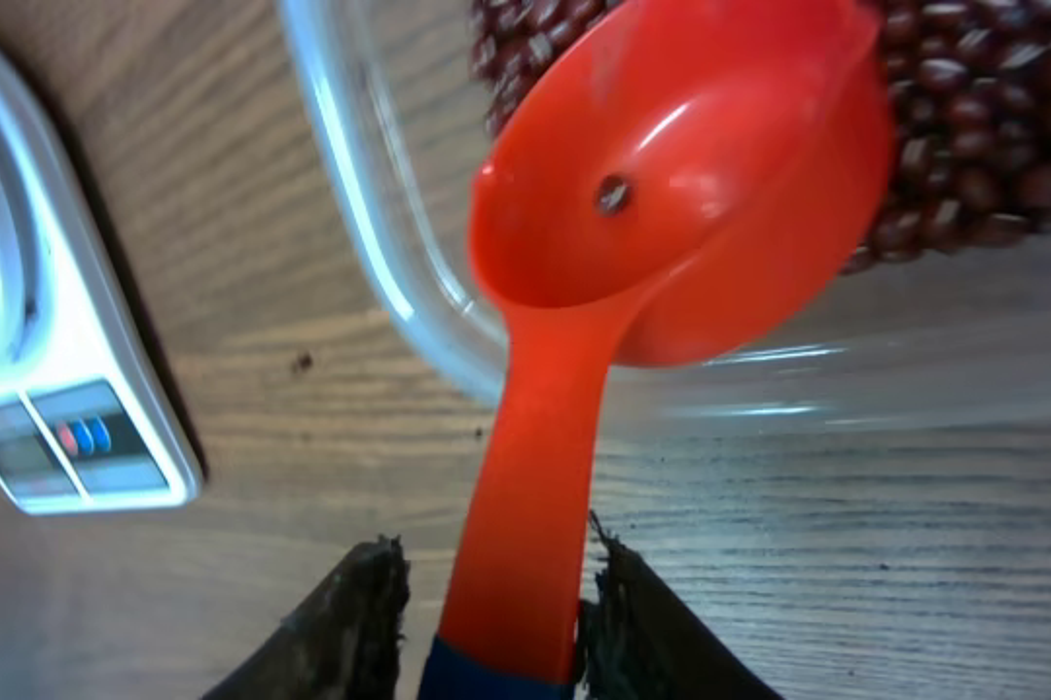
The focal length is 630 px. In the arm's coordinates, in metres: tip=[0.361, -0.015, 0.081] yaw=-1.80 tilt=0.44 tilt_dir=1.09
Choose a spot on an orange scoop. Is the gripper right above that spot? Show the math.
Orange scoop: at (680, 181)
Where the gripper would land: (647, 379)
Offset right in the picture: about 0.011 m
Offset up in the picture: about 0.055 m
Picture right, in the arm's axes = (cos(yaw), sin(yaw)) = (cos(-1.80), sin(-1.80)) = (-0.227, -0.974)
Picture up, in the arm's axes = (-sin(yaw), cos(yaw)) = (0.974, -0.227)
Move = offset right * picture right + offset up * picture up = 0.011 * (-0.227, -0.974) + 0.055 * (0.974, -0.227) = (0.051, -0.023) m
Goal = tip + move = (0.361, -0.015) + (0.051, -0.023) = (0.412, -0.038) m
Distance to move = sqrt(0.051^2 + (-0.023)^2) = 0.056 m
Lined up (within 0.02 m)? 0.056 >= 0.02, so no
